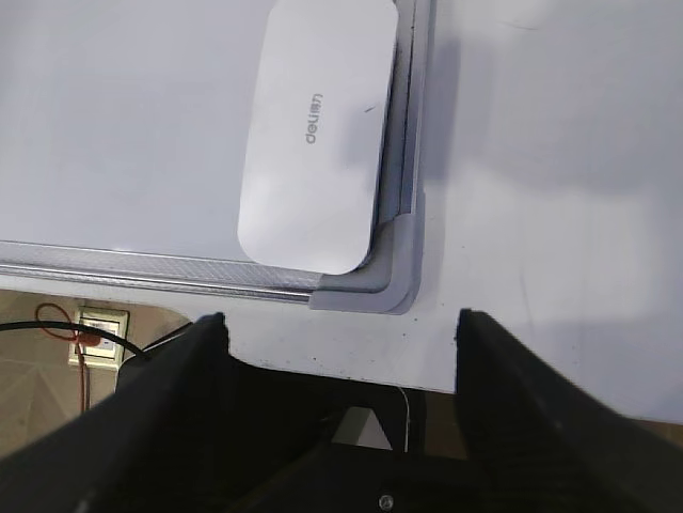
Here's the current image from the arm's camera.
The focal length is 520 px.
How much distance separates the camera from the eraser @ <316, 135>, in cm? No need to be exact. 23 cm, roughly.
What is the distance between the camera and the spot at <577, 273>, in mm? The depth is 250 mm.
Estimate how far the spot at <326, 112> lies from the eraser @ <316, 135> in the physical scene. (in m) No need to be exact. They're about 0.01 m apart.
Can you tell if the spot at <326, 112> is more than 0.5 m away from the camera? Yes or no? no
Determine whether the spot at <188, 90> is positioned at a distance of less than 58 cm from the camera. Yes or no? yes
